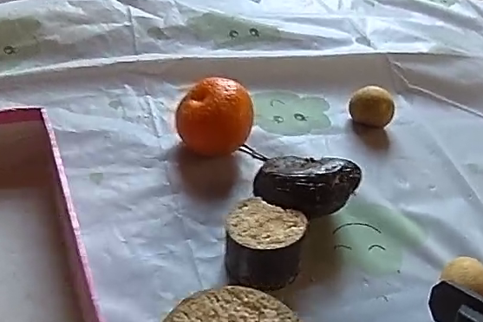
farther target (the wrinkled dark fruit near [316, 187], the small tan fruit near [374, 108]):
small tan fruit
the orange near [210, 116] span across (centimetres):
3.9
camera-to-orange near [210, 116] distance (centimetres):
25.6
